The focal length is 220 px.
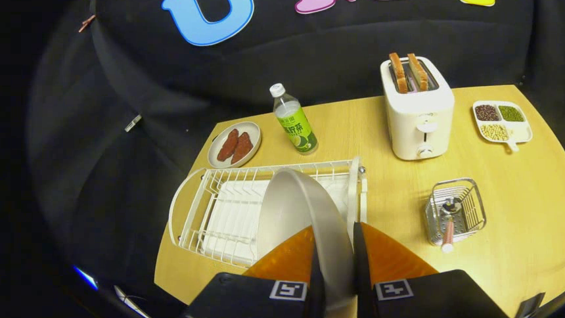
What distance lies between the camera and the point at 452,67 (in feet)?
1.564

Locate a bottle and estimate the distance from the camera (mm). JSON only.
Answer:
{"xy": [294, 121], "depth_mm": 444}

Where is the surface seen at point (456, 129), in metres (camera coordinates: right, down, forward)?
(0.410, -0.075, 0.385)

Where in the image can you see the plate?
[303, 211]

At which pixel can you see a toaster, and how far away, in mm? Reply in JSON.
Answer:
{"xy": [418, 109], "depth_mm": 284}

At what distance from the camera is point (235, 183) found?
546 millimetres

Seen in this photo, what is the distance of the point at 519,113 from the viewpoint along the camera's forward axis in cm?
27.9

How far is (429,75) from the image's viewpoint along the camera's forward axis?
0.319 metres

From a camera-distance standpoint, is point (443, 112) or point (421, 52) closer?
point (443, 112)

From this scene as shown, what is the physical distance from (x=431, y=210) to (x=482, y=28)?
2.223 feet

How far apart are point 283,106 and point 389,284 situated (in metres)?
0.410

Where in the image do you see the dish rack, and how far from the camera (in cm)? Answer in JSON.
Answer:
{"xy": [225, 211], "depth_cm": 50.5}

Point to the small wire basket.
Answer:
(456, 210)

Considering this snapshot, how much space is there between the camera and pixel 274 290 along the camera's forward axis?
0.233ft

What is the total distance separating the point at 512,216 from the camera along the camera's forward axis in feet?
0.662

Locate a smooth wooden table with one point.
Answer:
(534,205)

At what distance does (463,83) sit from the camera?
0.514 m

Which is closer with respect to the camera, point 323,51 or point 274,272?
point 274,272

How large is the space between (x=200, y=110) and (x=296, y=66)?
464mm

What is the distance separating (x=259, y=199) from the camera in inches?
19.15

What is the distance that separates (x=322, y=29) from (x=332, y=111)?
28.0 cm

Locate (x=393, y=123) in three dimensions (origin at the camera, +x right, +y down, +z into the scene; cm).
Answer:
(20.0, -7.3, 34.7)

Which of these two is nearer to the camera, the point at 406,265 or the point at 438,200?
the point at 406,265
